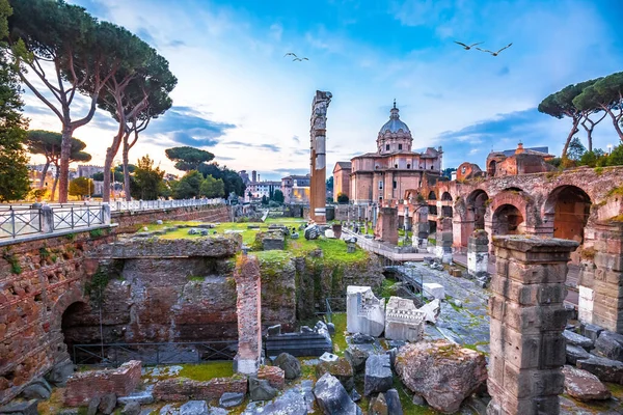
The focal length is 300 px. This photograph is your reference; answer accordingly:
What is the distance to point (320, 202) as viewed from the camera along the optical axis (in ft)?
53.9

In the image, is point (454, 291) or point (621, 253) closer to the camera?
point (621, 253)

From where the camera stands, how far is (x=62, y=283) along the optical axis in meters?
7.35

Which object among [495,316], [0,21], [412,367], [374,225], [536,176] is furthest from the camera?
[374,225]

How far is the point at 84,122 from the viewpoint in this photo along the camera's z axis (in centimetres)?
1537

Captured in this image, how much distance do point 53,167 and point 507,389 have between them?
43186mm

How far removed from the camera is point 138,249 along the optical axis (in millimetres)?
8445

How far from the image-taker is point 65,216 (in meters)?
7.96

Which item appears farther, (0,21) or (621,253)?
(0,21)

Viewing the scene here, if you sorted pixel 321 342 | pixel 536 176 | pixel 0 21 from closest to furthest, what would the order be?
pixel 321 342 < pixel 0 21 < pixel 536 176

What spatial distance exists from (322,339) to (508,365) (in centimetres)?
389

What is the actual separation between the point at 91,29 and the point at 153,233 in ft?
36.6

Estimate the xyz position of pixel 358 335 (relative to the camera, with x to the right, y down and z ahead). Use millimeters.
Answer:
(1156, 3139, 7391)

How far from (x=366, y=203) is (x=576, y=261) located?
35.4 metres

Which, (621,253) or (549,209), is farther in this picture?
(549,209)

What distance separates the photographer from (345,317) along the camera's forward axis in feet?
29.0

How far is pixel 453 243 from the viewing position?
19734 millimetres

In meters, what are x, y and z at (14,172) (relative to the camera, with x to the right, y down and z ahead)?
(-10.77, -1.26, 10.93)

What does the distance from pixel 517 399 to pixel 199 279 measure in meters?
7.22

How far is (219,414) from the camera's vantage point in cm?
518

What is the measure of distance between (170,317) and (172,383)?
275cm

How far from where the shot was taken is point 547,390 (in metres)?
4.08

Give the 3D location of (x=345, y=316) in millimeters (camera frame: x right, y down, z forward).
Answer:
(997, 3237, 8922)
